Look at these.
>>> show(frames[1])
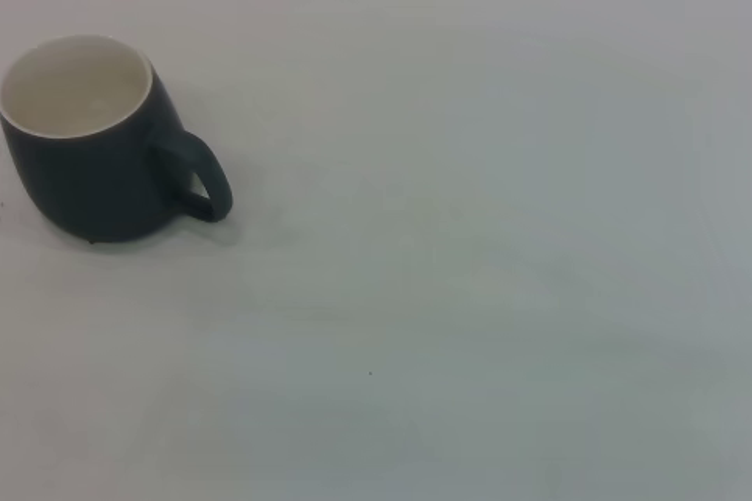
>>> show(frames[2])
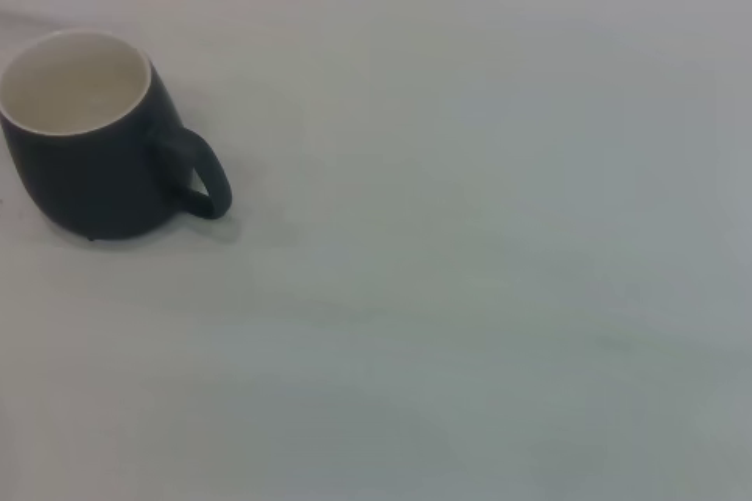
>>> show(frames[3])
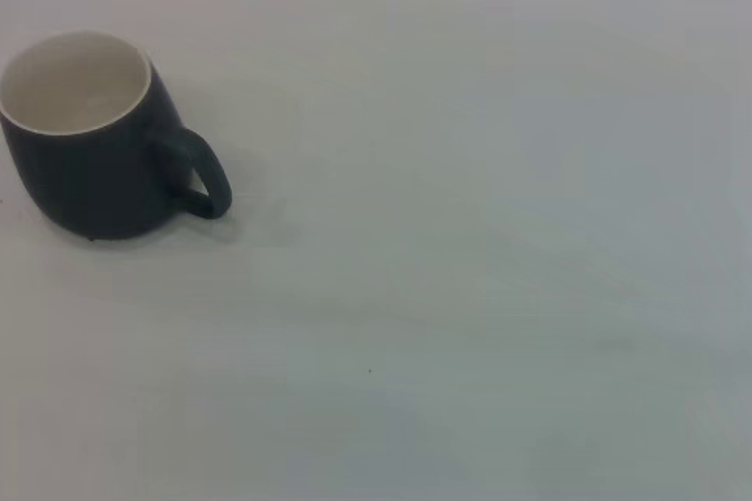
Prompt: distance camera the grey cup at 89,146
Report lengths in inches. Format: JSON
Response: {"estimate_in": 19.4}

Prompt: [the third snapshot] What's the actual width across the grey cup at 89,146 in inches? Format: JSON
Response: {"estimate_in": 3.8}

